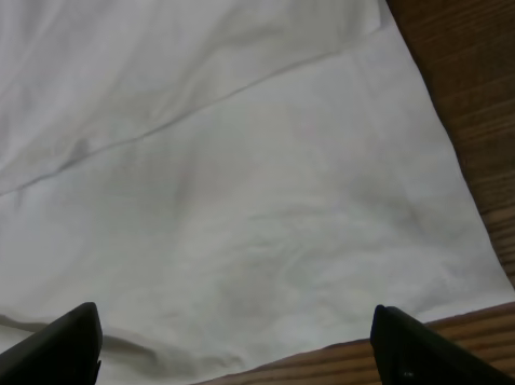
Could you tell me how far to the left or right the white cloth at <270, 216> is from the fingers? 1.3 centimeters right or so.
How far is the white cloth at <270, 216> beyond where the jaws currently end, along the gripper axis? Still 9.0 centimeters.
